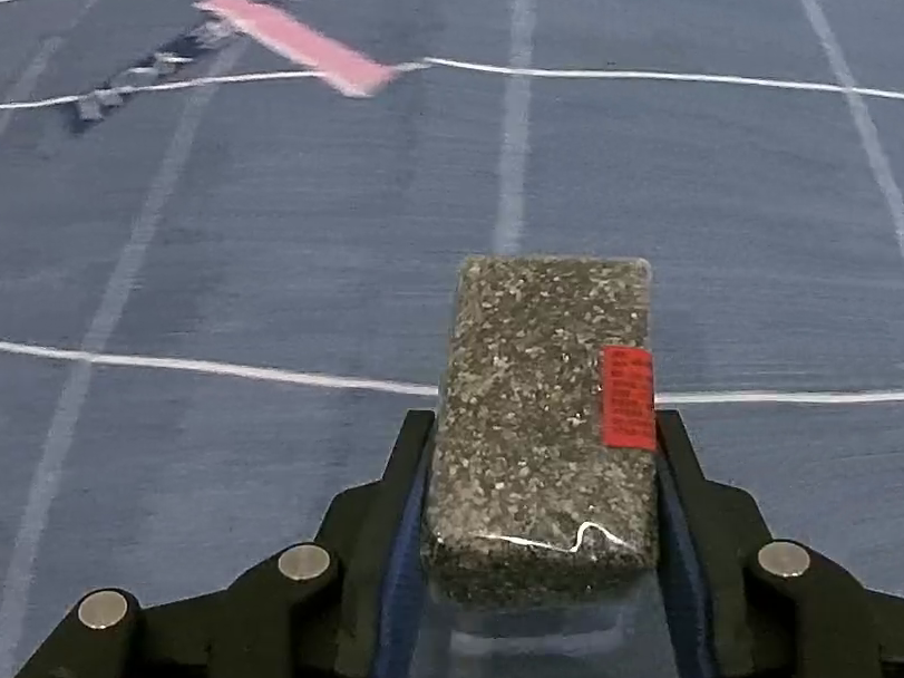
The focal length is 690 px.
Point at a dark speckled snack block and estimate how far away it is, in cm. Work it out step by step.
Pixel: (546, 429)
Edge pixels: (436, 430), (654, 430)
Size in pixels = 654 − 436 = 218 px
Actual size ≈ 3.3 cm
Depth = focal length × actual size ÷ size in pixels = 690 × 3.3 ÷ 218 = 10.4 cm
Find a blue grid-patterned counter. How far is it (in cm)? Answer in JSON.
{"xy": [881, 257], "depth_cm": 18.9}
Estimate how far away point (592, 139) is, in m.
0.22
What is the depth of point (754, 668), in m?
0.06
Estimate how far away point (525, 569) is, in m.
0.09
